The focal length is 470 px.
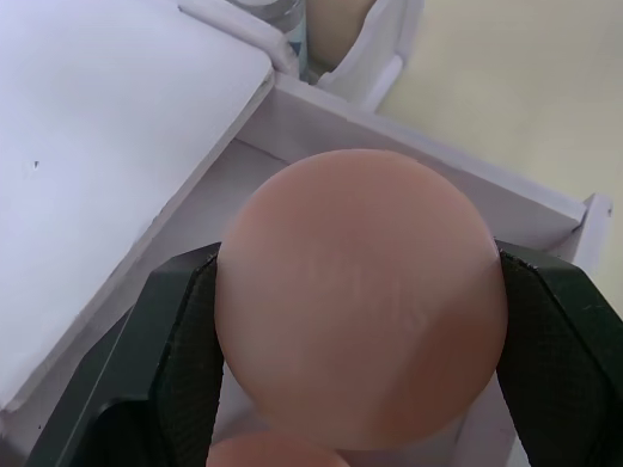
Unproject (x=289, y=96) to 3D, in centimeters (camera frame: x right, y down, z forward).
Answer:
(-0.6, -3.8, 12.8)

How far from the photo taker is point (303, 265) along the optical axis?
3.13 inches

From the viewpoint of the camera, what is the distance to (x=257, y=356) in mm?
79

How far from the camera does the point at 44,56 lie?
118 millimetres

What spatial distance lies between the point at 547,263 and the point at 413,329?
2.5cm

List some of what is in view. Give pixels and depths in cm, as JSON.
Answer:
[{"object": "round pink makeup sponge", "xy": [358, 313], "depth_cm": 7.8}]

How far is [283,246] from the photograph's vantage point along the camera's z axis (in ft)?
0.264

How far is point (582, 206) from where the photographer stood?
0.392ft

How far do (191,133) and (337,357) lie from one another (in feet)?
0.212

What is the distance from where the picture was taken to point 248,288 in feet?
0.263

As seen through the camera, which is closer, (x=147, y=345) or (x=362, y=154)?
(x=147, y=345)

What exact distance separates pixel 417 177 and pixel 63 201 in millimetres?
77

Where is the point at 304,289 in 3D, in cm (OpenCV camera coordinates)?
(-0.1, 0.9, 7.9)

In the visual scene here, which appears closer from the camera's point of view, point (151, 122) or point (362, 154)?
point (362, 154)

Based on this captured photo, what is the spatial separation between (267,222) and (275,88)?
58 millimetres

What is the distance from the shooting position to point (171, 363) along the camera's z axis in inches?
2.38

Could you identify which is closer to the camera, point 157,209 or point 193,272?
point 193,272

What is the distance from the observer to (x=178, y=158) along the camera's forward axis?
10.8cm
